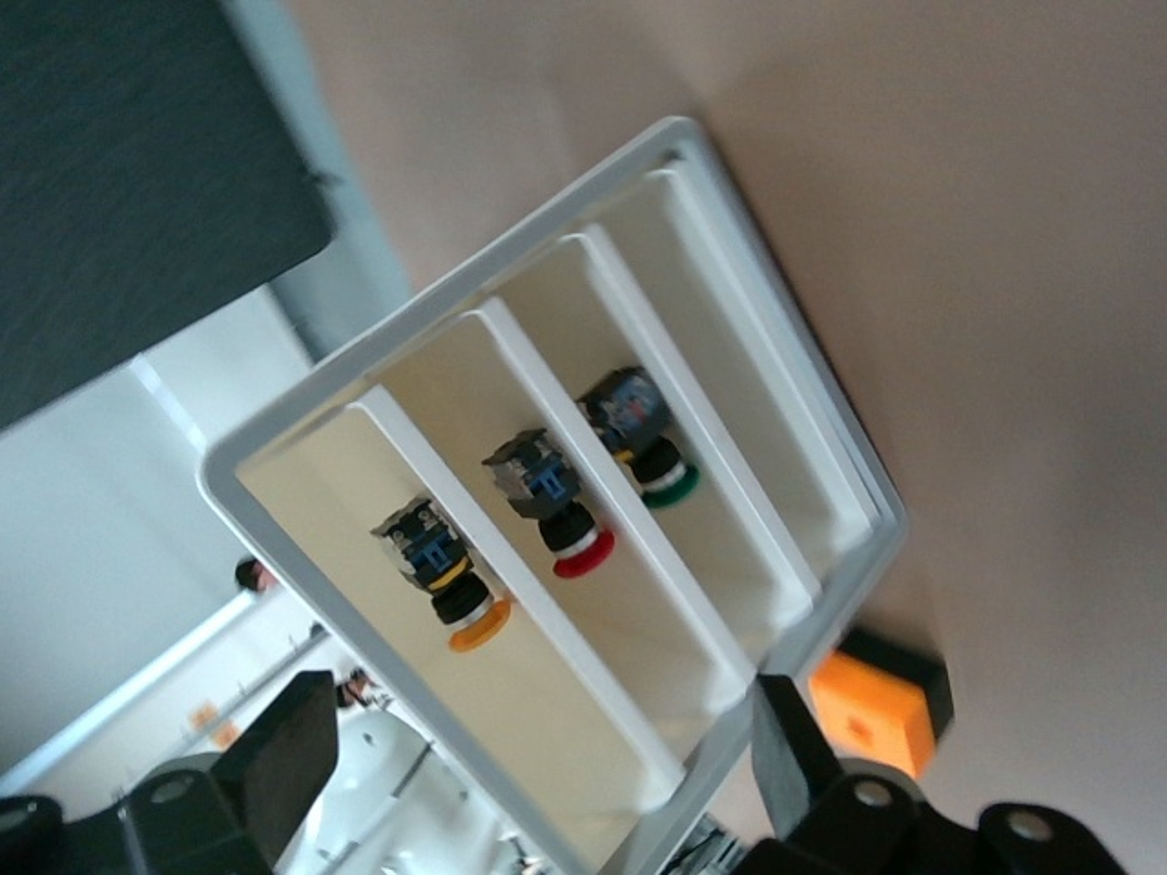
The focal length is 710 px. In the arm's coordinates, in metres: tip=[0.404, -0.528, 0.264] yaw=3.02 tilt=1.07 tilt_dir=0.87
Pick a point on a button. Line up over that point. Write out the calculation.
Button: pixel (456, 591)
Where the gripper would land: (1032, 210)
Gap right in the image ≈ -0.117 m
Gap up in the image ≈ -0.157 m
Image right, in the arm's axes = (cos(yaw), sin(yaw)) = (cos(3.02), sin(3.02)) = (-0.993, 0.121)
Image up, in the arm's axes = (-sin(yaw), cos(yaw)) = (-0.121, -0.993)
Move = gap right × image right + gap up × image up = -0.117 × (-0.993, 0.121) + (-0.157) × (-0.121, -0.993) = (0.135, 0.142) m
New position = tip + move = (0.404, -0.528) + (0.135, 0.142) = (0.539, -0.386) m
Distance to move = √(0.135² + 0.142²) = 0.196 m
Lined up already (within 0.02 m)? 0.196 ≥ 0.02, so no
